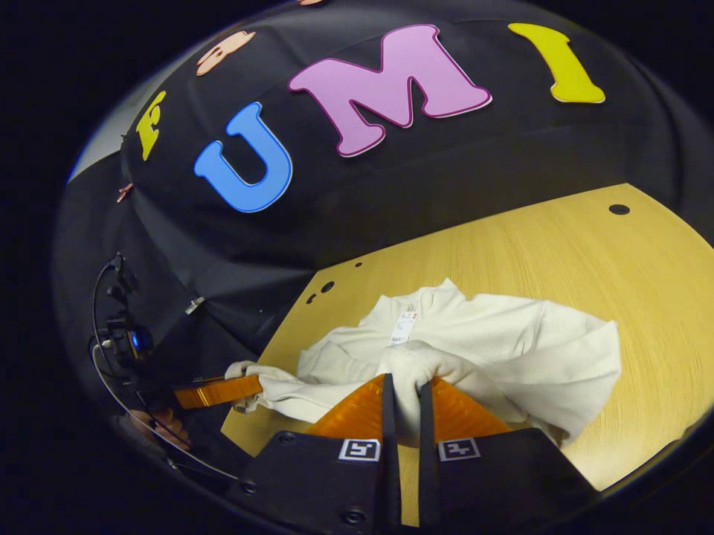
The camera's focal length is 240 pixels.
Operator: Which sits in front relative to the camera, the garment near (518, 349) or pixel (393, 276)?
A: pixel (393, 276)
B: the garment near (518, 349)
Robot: B
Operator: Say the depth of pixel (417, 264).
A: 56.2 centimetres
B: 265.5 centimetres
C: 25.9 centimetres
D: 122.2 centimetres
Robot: A
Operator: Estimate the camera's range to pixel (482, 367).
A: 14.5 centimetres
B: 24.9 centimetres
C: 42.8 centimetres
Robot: B
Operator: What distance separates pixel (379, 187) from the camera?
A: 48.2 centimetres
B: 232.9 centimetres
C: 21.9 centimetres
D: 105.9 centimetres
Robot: A
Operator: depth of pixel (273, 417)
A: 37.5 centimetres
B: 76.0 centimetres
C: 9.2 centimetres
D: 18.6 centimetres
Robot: A
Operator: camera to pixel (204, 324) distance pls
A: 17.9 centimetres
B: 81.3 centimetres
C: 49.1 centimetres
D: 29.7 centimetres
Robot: B
